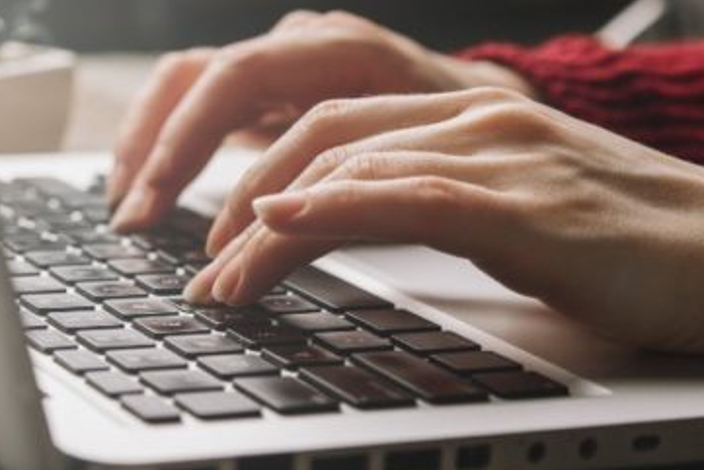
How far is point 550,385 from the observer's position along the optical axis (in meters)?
0.58

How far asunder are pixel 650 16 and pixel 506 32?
2.90 m

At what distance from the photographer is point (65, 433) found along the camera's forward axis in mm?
497

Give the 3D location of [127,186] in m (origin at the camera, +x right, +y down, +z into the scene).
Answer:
(-0.12, -0.03, 0.89)

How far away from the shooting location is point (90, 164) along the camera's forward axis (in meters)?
0.99

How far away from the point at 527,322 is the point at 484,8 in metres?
3.97

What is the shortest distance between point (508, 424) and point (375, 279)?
0.20 m

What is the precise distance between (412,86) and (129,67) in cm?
62

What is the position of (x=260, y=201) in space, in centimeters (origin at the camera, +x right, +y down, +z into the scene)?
(-3, -1, 60)

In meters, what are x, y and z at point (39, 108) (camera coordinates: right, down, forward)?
(-0.20, -0.08, 1.06)

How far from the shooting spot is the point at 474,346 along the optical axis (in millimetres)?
623

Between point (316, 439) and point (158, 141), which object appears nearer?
point (316, 439)

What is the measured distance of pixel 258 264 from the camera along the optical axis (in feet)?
2.10

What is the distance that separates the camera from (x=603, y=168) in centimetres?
66

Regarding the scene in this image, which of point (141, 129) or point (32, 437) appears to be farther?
point (141, 129)

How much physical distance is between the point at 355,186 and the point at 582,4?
4257 mm

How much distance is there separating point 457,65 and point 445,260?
23cm

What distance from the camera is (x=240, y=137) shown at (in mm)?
969

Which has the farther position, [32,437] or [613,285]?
[613,285]

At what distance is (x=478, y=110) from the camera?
0.68 m

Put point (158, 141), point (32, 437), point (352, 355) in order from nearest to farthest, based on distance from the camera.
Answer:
point (32, 437) → point (352, 355) → point (158, 141)

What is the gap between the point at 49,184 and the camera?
3.05 ft

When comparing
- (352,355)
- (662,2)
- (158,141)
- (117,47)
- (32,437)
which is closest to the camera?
(32,437)
